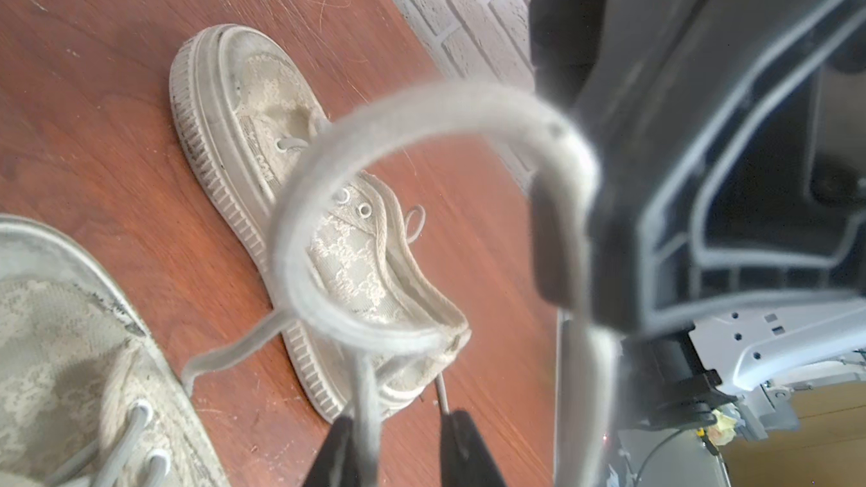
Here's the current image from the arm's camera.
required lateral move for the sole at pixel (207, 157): left
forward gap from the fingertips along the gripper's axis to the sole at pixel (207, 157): 16 cm
